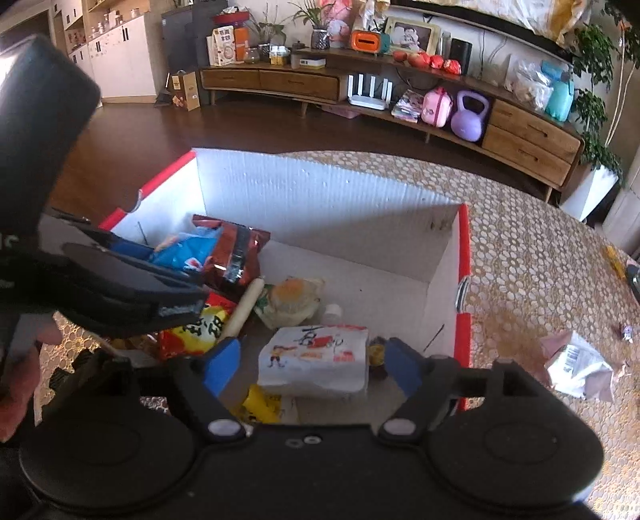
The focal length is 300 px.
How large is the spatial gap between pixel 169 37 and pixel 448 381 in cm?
278.0

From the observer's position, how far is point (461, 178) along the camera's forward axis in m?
0.450

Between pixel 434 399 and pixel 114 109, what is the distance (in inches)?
150.10

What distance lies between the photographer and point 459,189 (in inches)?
16.87

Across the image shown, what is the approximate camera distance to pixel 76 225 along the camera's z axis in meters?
0.141

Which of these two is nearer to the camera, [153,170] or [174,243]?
[174,243]

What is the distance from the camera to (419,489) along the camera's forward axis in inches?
1.54

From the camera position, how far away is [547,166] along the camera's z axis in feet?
3.596

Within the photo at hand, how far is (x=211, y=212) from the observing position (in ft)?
1.115

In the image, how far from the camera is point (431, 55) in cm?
121.9

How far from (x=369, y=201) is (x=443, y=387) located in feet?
0.693

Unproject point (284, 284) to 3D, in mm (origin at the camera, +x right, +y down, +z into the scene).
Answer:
(-26, 10, 259)

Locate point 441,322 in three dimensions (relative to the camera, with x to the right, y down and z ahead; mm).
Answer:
(91, 35, 196)

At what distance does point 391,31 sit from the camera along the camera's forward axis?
4.267 ft

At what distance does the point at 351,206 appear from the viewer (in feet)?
0.890

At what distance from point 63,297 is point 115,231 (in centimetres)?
16.1

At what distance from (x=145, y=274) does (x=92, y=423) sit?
0.079m

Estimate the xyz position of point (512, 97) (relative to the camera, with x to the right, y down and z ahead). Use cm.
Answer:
(101.4, -89.1, 106.8)

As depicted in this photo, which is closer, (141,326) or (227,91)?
(141,326)

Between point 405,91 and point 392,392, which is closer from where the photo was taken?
point 392,392

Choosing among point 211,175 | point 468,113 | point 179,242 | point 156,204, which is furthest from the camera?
point 468,113

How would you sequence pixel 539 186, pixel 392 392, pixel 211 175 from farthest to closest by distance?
pixel 539 186 → pixel 211 175 → pixel 392 392

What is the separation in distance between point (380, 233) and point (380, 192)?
4.5 cm
